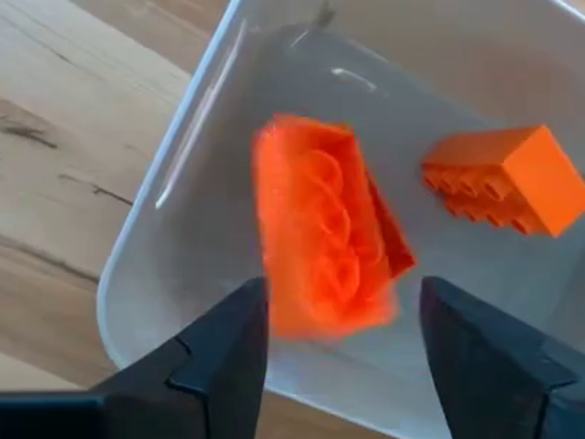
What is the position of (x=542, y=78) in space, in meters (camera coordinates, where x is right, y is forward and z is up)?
(0.089, 0.162, 0.050)

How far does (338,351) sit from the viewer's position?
0.214 meters

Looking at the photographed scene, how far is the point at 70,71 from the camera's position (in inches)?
7.16

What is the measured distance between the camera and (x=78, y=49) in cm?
18.2

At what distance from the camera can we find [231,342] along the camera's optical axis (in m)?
0.073

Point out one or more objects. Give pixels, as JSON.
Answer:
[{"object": "orange block", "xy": [325, 230]}]

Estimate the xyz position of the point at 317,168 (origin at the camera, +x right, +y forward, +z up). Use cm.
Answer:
(0.7, 12.9, 1.4)

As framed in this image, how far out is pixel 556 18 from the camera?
5.08 inches

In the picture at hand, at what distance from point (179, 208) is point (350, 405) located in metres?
0.119

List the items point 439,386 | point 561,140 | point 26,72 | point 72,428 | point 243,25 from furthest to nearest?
point 561,140 > point 26,72 > point 243,25 > point 439,386 > point 72,428

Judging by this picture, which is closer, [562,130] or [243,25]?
[243,25]

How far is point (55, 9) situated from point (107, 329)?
134 mm

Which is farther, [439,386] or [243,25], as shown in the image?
[243,25]

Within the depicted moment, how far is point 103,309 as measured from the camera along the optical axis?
0.112 meters

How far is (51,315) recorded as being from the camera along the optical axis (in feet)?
0.624

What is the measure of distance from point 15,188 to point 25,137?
2.0 cm

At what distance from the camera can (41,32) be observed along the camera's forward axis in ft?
0.587

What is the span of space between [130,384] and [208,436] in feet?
0.041
